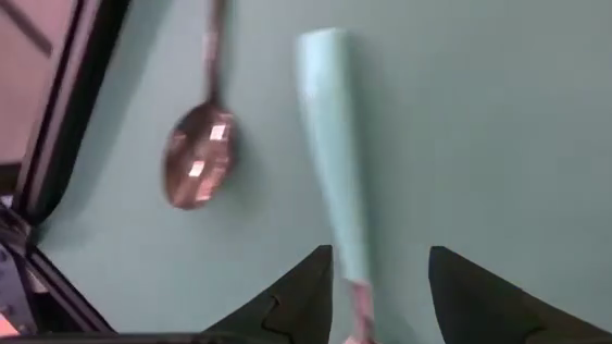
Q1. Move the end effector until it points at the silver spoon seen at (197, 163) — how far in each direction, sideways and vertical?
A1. 3.9 inches left and 0.2 inches up, roughly.

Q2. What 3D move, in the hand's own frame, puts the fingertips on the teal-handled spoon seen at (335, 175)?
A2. Travel 0.7 inches left, 0.2 inches up and 2.9 inches forward.

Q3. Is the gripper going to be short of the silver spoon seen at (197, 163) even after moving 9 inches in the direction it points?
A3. No.

